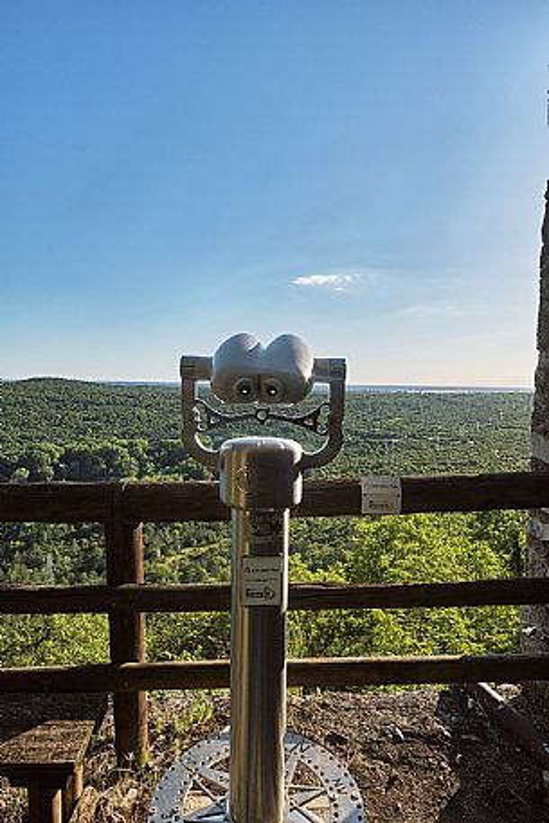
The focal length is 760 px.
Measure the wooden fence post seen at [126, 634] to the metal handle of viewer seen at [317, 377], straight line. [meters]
They're about 1.36 metres apart.
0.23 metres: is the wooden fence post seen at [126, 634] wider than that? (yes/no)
No.
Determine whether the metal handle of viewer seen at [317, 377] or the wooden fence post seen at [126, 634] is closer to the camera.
Going with the metal handle of viewer.
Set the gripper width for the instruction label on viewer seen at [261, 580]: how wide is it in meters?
The instruction label on viewer seen at [261, 580]: about 0.11 metres.
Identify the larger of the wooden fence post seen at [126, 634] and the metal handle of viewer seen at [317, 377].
my pick is the wooden fence post
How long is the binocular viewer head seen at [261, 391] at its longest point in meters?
Best guess, 0.45 metres.
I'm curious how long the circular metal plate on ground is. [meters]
It comes to about 0.68 metres.
